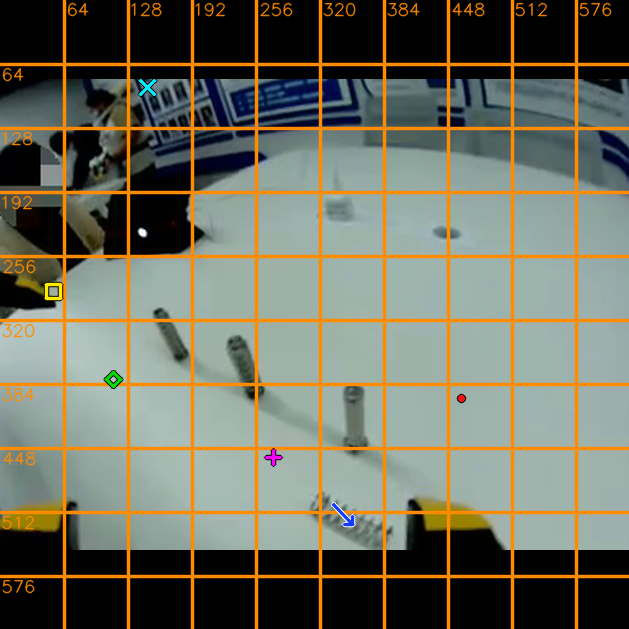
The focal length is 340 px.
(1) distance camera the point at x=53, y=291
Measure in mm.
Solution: 540 millimetres
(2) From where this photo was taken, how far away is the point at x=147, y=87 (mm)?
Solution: 2622 millimetres
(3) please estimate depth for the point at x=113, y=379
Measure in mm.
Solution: 300 millimetres
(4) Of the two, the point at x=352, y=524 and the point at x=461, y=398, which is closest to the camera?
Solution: the point at x=352, y=524
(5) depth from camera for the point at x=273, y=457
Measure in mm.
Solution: 216 millimetres
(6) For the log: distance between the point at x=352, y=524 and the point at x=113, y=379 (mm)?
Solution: 270 millimetres
